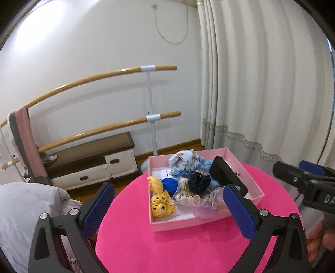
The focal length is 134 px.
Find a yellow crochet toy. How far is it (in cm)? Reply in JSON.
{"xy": [161, 202], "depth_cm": 26.7}
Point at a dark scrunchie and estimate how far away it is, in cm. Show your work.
Position in the image: (199, 182)
Edge pixels: (194, 193), (202, 173)
Apparent size = √((202 − 194)² + (193 − 173)²) = 22 px
True size ≈ 5.1 cm
Distance from the camera = focal length × true size ÷ apparent size = 134 × 5.1 ÷ 22 = 31.1 cm
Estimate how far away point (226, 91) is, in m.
1.359
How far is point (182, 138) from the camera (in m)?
2.054
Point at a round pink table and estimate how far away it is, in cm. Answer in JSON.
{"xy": [129, 241], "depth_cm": 22.4}
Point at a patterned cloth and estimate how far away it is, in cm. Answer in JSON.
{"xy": [184, 160], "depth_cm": 37.0}
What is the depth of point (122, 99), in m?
1.397
